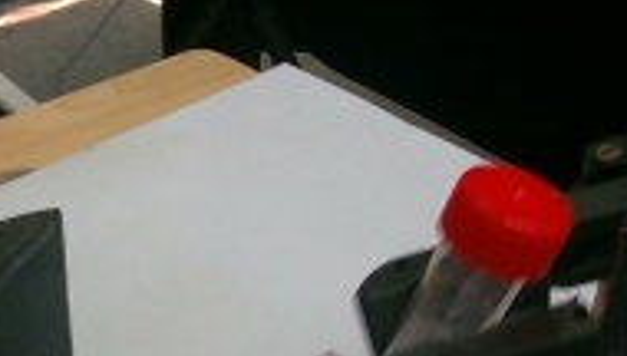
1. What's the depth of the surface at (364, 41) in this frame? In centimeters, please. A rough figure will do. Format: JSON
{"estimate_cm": 138}
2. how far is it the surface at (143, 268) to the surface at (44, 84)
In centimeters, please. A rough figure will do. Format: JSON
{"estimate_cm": 149}
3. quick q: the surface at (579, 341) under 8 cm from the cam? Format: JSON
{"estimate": false}
